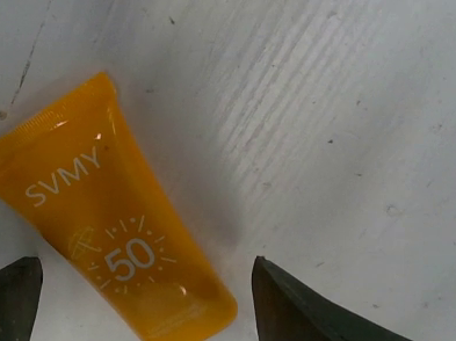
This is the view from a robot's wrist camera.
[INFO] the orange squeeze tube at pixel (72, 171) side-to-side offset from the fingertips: 1.8 centimeters left.
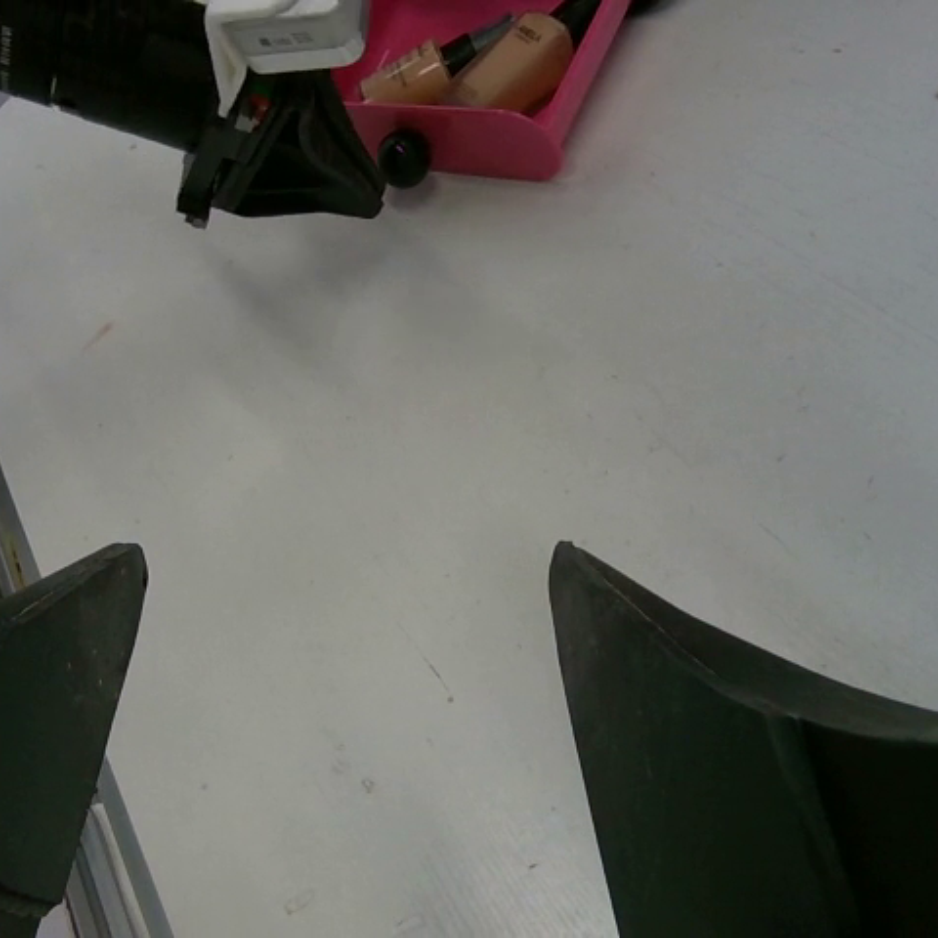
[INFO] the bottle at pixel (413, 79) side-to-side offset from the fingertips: 2.3 centimeters right.
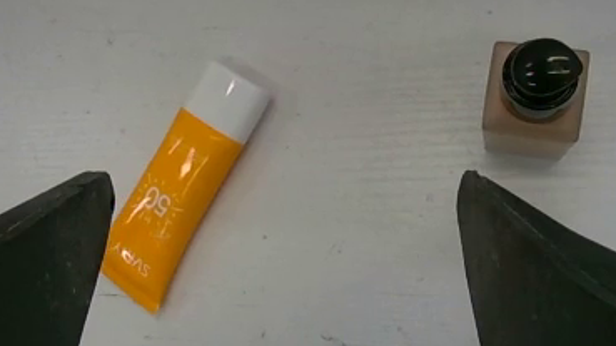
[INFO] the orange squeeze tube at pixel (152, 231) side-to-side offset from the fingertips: 6.7 centimeters left.
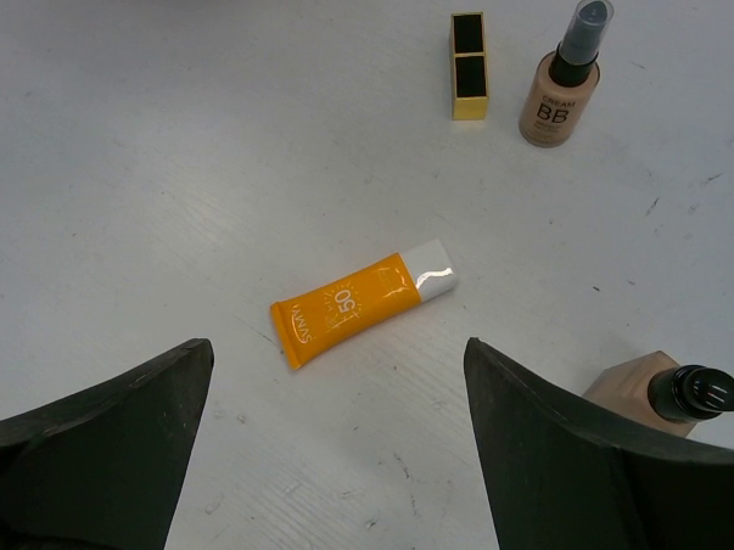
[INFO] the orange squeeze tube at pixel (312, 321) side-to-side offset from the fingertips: 2.2 centimeters left.
